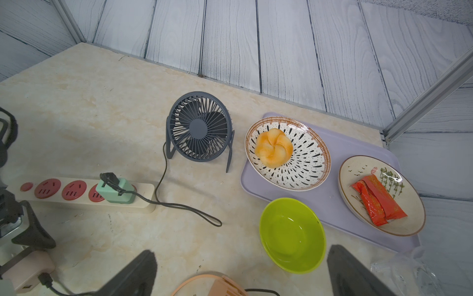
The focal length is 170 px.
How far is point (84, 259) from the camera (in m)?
0.265
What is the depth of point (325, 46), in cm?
43.5
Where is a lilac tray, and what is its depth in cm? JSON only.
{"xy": [332, 205], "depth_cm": 35.5}
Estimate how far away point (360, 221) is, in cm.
34.1
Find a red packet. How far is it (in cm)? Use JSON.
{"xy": [381, 198], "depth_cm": 34.2}
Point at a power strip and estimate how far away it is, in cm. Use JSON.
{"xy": [143, 202], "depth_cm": 30.0}
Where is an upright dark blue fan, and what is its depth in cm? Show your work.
Pixel: (199, 126)
Opposite edges: (166, 120), (233, 136)
Apparent span = √((233 − 166)² + (136 − 120)²) = 69 px
Real span ≈ 13.4 cm
Distance = focal length × real span / apparent span = 170 × 13.4 / 69 = 33.0 cm
